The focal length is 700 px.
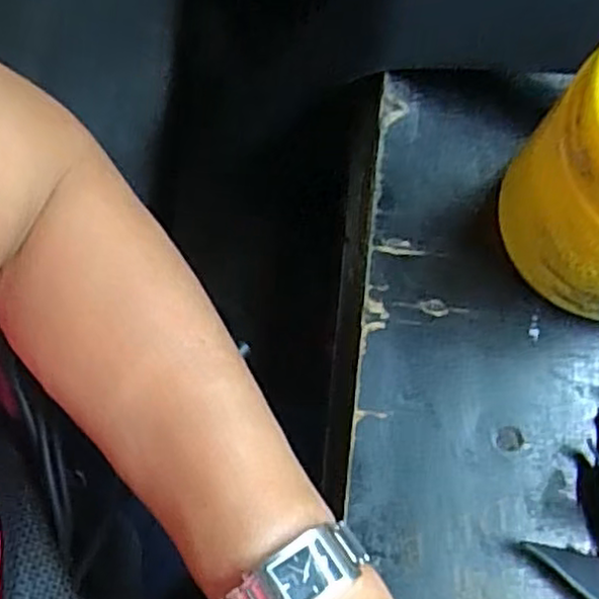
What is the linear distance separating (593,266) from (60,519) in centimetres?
24.0

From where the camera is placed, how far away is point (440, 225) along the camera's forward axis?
33.4cm

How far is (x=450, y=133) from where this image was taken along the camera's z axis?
13.75 inches

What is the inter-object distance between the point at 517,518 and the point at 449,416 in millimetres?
51

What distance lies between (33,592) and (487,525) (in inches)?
7.68

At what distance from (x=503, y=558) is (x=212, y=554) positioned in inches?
5.38

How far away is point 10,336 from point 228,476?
118mm

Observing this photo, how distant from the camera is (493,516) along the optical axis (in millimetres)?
297

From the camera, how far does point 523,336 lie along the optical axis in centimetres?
32.2

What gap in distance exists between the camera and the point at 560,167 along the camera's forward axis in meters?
0.28

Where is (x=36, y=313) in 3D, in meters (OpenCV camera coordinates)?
(-0.101, 0.006, 0.262)

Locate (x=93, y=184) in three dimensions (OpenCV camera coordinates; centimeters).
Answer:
(-7.8, -4.1, 26.7)

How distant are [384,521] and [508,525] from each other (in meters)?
0.05

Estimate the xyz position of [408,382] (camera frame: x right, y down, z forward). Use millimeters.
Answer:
(46, 39, 311)

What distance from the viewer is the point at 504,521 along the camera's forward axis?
0.975ft

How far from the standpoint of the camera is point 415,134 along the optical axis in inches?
13.72

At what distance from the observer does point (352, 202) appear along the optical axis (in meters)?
0.39

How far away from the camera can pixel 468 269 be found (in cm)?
32.9
